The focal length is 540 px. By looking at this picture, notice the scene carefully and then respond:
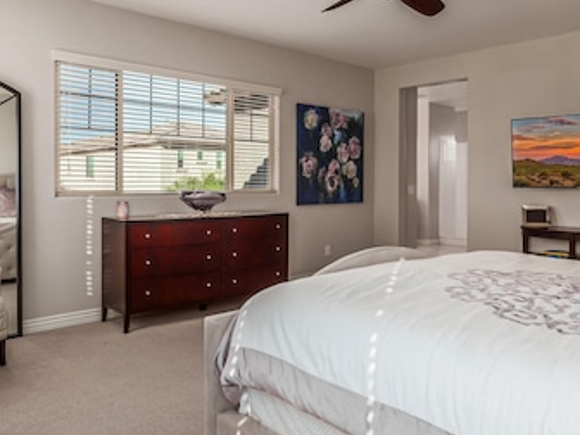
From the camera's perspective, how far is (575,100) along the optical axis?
17.0ft

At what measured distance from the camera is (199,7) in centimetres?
450

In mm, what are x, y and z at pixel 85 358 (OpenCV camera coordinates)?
(-1360, 927, 3628)

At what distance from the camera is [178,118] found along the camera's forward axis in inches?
199

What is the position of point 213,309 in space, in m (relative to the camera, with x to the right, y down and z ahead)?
(-0.71, 0.84, 4.99)

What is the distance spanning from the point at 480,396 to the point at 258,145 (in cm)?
474

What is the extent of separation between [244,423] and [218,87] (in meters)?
4.03

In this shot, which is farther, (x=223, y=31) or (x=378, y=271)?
(x=223, y=31)

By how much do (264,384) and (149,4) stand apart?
12.2ft

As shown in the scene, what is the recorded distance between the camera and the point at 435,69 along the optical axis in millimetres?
6257

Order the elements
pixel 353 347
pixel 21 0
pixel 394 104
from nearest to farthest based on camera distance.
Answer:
1. pixel 353 347
2. pixel 21 0
3. pixel 394 104

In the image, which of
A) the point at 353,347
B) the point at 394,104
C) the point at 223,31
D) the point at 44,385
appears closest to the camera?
the point at 353,347

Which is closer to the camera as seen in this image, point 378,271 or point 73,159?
point 378,271

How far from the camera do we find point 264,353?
70.4 inches

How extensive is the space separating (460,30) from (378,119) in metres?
1.99

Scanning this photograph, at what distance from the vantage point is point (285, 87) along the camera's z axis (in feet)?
19.4

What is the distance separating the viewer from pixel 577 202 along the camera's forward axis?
5241 millimetres

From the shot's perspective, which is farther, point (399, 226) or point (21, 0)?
point (399, 226)

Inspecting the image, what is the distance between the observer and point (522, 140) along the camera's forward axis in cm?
551

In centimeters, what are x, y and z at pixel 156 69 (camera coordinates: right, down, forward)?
(-122, -135, 482)

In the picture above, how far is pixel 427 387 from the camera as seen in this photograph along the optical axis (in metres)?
1.34

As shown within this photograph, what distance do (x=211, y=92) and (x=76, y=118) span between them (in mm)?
1371

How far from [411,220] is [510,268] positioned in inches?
191
